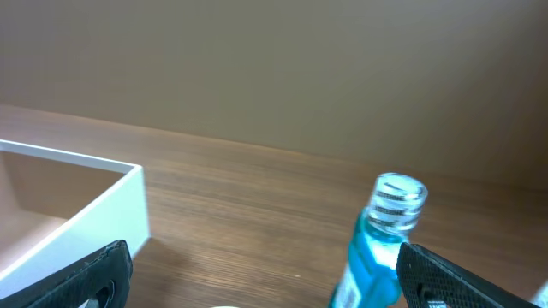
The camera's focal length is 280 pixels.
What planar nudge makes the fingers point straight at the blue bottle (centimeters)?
Move the gripper 6.6 cm right and 9.1 cm down.
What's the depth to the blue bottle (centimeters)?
Somewhere near 18.8 cm.
